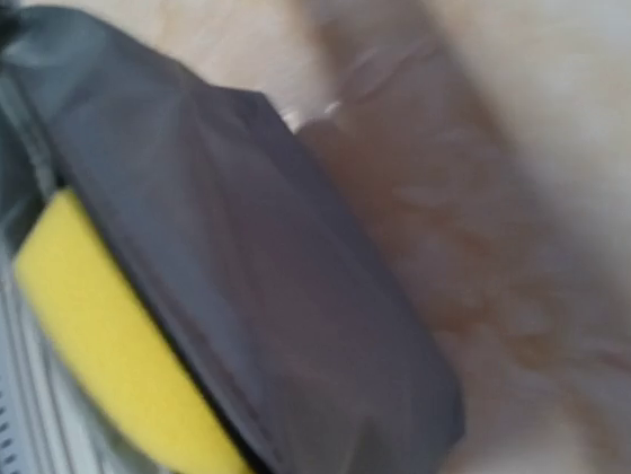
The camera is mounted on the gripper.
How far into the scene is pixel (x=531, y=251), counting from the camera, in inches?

approximately 7.2 in

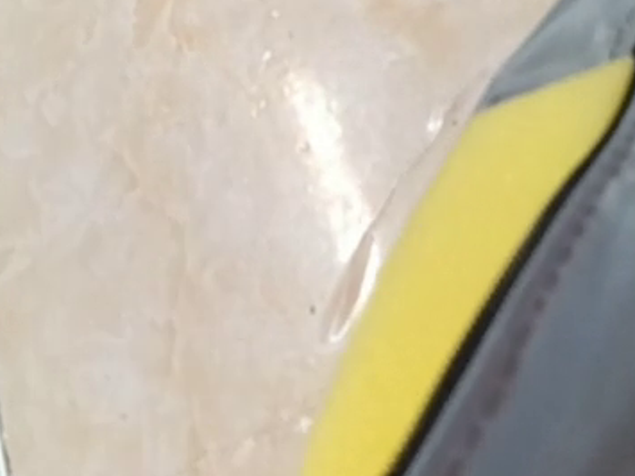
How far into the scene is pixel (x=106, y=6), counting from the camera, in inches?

approximately 13.2 in

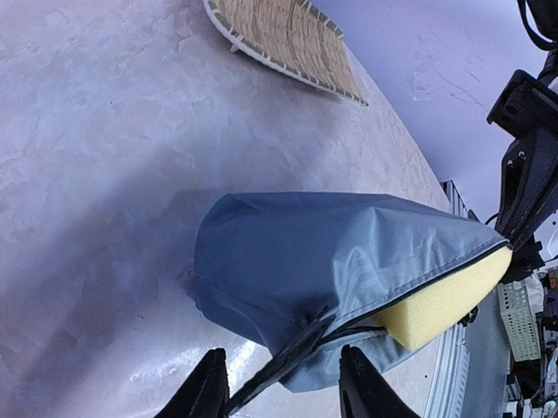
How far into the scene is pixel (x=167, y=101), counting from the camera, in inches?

approximately 7.3 in

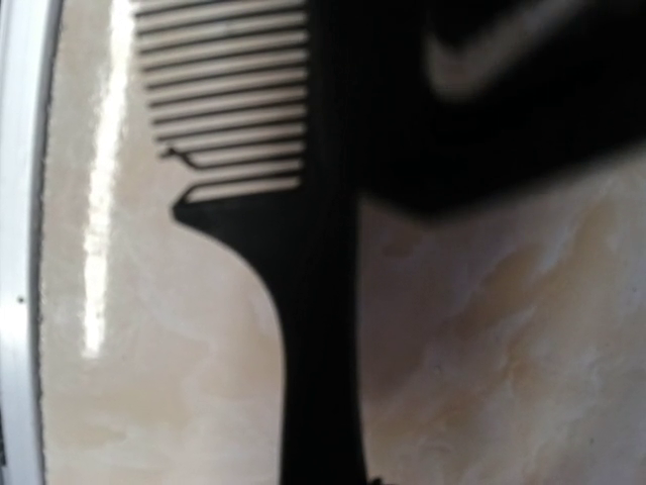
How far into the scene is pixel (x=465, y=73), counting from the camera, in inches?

approximately 4.1 in

